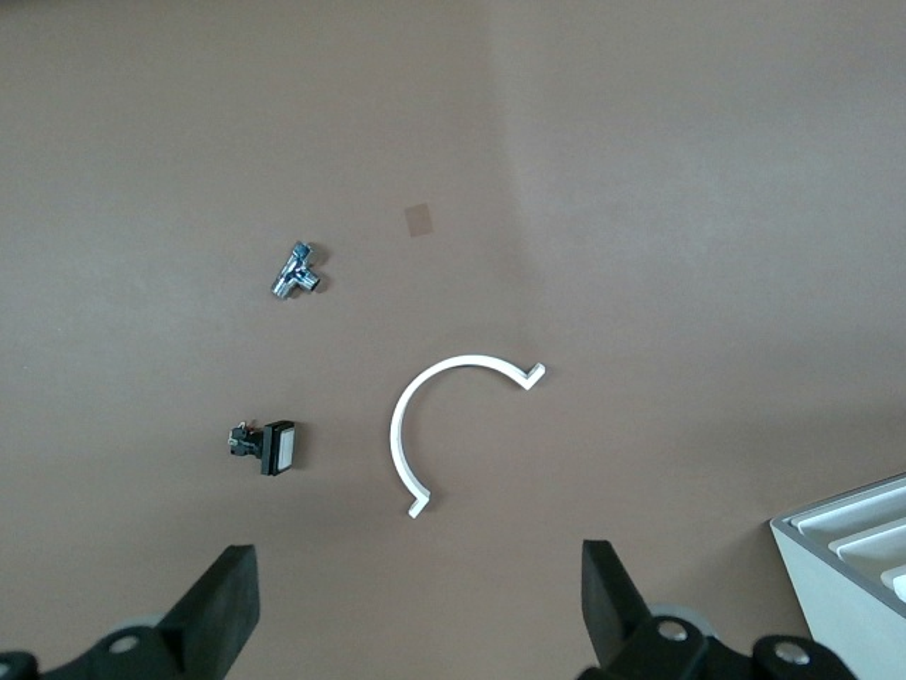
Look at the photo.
The white curved strip at (527, 381) lies to the gripper's right.
Moving straight along its axis, the tool tip reaches the level of the white curved strip at (527, 381) after 37.6 cm.
